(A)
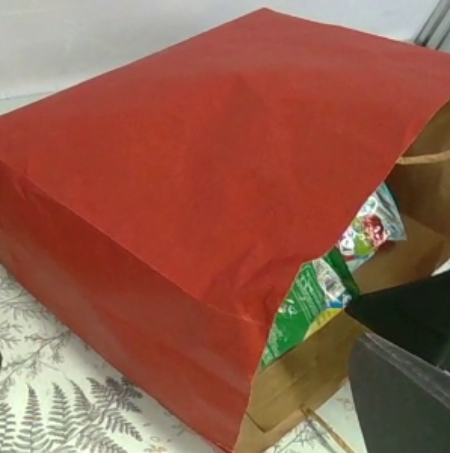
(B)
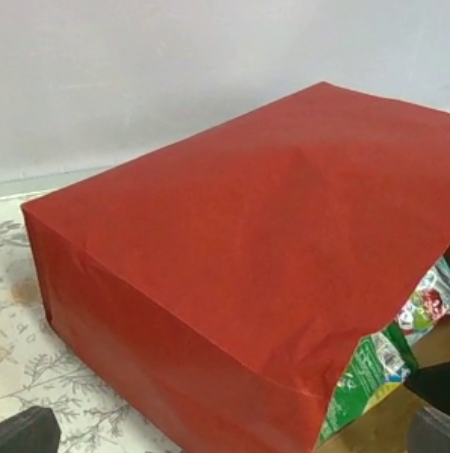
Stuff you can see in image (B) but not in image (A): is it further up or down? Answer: Up
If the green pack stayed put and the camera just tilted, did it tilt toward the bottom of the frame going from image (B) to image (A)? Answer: Yes
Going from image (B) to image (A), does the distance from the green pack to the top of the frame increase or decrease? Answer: Decrease
